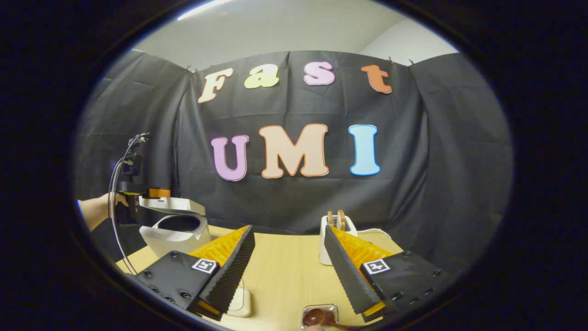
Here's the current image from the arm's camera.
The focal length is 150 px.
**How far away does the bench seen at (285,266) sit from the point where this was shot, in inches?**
16.5 in.

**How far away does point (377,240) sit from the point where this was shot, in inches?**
21.5 in.

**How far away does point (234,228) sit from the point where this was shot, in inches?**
32.6 in.

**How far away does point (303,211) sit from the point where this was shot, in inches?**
30.4 in.

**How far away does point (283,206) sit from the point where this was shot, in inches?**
30.8 in.

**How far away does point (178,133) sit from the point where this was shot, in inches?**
29.8 in.

